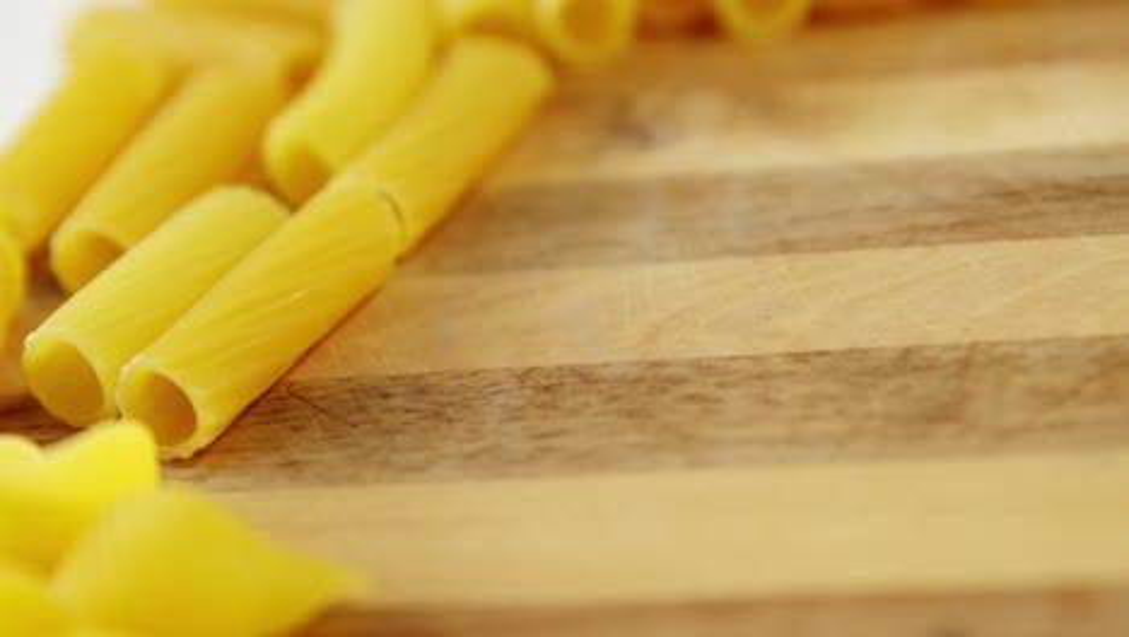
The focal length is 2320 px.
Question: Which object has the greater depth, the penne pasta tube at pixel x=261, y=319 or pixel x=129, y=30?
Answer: pixel x=129, y=30

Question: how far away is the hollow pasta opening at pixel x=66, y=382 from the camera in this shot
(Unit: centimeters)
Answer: 27.2 centimetres

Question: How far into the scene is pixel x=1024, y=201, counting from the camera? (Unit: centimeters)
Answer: 28.7 centimetres

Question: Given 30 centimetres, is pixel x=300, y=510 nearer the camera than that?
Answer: yes

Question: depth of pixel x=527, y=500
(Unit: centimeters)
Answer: 25.2 centimetres

